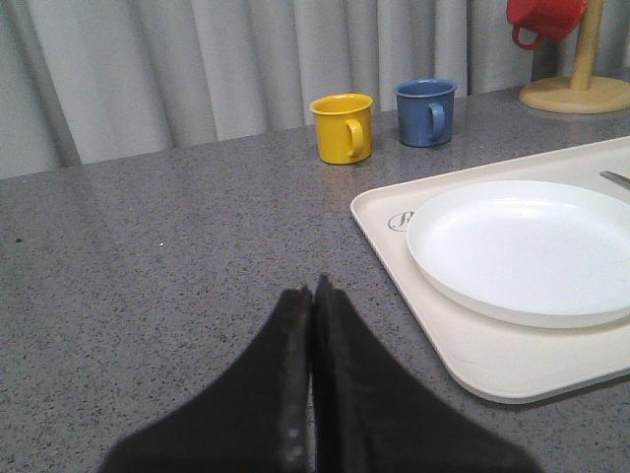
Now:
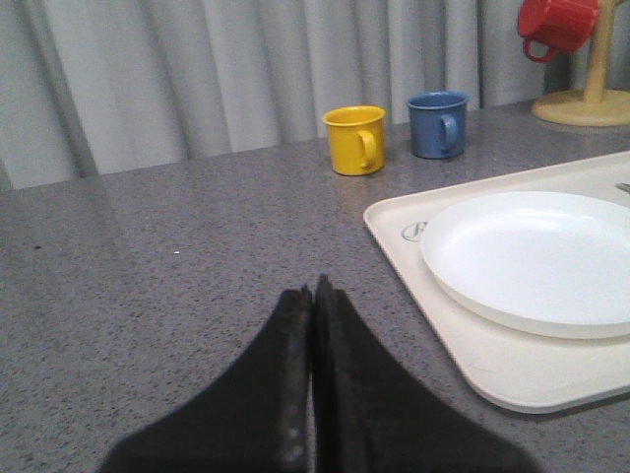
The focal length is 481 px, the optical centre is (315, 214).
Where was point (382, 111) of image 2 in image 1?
[370, 100]
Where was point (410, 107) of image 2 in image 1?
[398, 95]
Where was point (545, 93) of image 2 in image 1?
[533, 80]
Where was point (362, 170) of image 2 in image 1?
[349, 159]
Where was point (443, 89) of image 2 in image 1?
[431, 76]
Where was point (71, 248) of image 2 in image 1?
[54, 241]
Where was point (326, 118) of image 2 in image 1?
[313, 107]
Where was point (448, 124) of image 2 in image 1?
[436, 112]
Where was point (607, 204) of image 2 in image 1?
[591, 193]
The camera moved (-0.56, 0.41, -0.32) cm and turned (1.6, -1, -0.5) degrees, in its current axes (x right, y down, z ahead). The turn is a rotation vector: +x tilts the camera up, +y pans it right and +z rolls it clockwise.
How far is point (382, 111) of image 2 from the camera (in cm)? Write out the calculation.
In image 1: (370, 100)
Lens distortion: small
With the camera's turn undone = (370, 100) rotated by (-1.6, 1, 0.5) degrees = (379, 114)
Parallax in x = 379 − 382 = -3 px, too small to triangulate
Depth ≈ 59.9 cm
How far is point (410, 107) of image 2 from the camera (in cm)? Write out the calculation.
In image 1: (398, 95)
Lens distortion: small
With the camera's turn undone = (398, 95) rotated by (-1.6, 1, 0.5) degrees = (407, 110)
Parallax in x = 407 − 410 = -3 px, too small to triangulate
Depth ≈ 61.0 cm
